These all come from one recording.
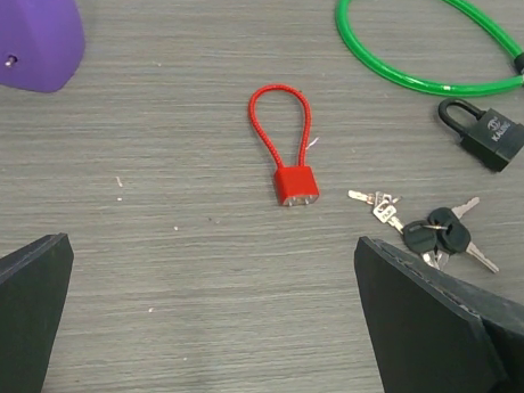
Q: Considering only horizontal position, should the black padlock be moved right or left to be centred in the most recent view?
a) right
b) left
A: b
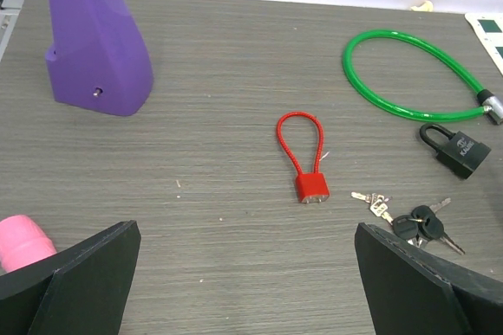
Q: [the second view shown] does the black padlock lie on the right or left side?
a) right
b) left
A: a
